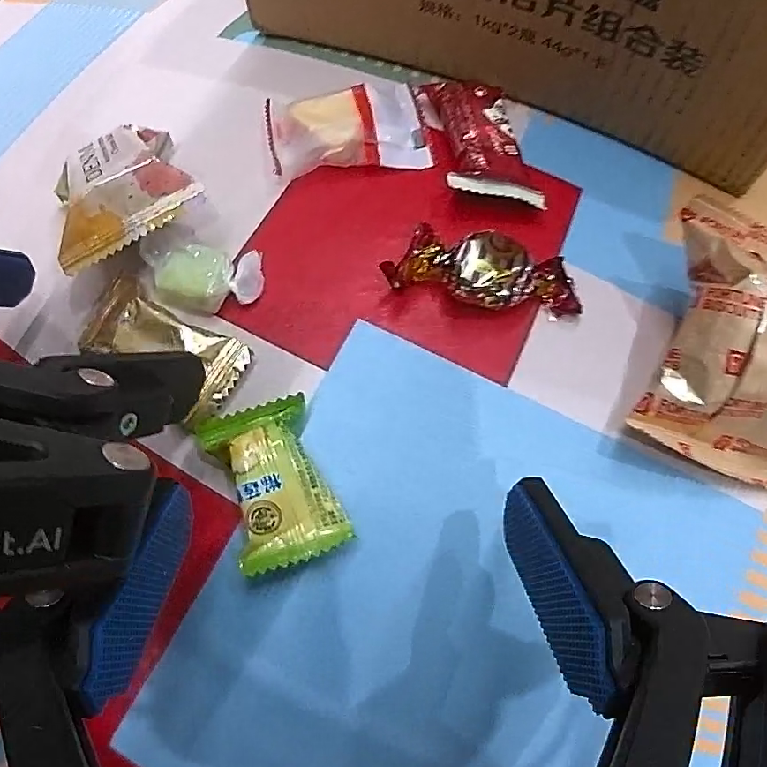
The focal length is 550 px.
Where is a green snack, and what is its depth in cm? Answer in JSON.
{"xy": [293, 519], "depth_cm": 13.4}
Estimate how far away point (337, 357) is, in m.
0.164
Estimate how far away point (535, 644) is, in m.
0.126
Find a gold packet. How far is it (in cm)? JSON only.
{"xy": [126, 323], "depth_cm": 16.0}
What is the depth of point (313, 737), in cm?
11.9
